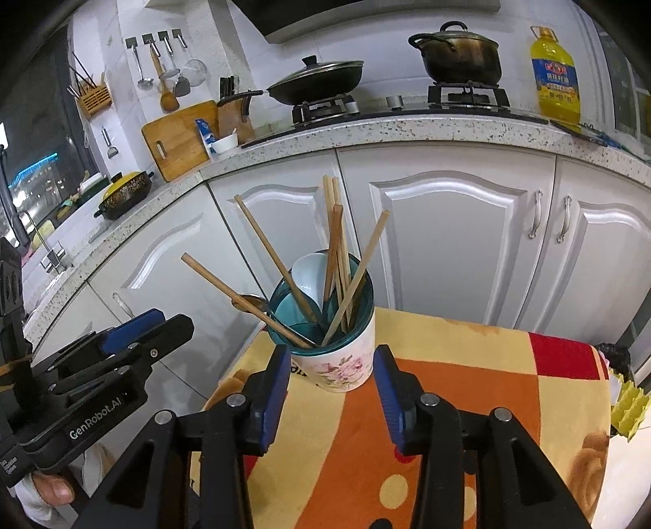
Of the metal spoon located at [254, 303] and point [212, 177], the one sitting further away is point [212, 177].
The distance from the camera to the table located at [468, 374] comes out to 27.4 centimetres.
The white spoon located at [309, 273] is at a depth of 30.3 centimetres.
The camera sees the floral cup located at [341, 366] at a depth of 25.3 centimetres.
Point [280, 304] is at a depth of 29.4 centimetres.
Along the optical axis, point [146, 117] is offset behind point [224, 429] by 55.0 centimetres.
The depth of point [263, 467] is 25.0 centimetres.
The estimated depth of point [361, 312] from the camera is 27.0 centimetres.
